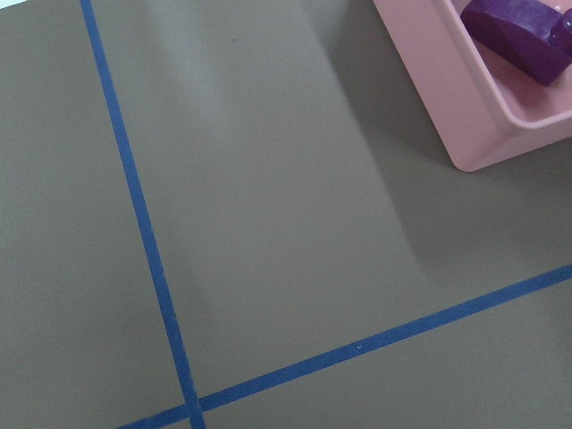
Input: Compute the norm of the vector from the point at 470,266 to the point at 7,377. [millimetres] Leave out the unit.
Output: 363
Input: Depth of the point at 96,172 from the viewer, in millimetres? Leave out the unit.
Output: 351
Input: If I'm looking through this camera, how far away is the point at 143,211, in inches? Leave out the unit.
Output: 13.4
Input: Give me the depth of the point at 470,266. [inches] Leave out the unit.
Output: 12.6
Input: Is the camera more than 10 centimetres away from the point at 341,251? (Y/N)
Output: Y.
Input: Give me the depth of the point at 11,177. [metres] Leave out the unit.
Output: 0.353
